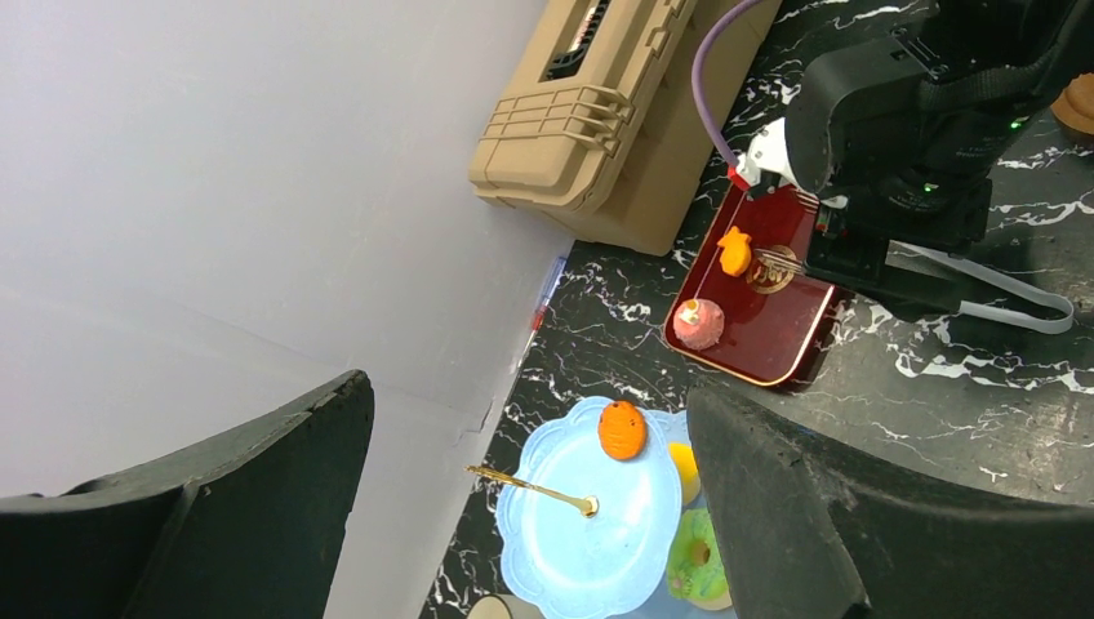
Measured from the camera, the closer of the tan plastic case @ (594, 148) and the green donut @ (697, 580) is the green donut.
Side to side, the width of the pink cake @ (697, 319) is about 5.3 centimeters.
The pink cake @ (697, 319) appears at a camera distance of 59.0 centimeters.
